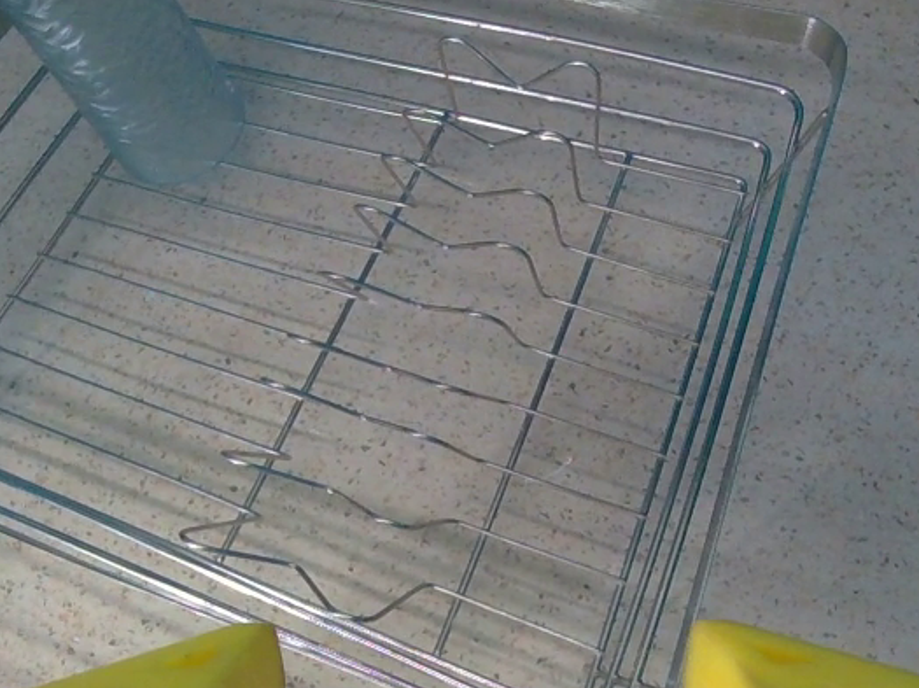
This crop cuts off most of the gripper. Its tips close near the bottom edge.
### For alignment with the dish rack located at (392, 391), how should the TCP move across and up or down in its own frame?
left by 4.4 cm / down by 8.3 cm

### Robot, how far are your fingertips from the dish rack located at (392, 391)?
roughly 27.6 cm

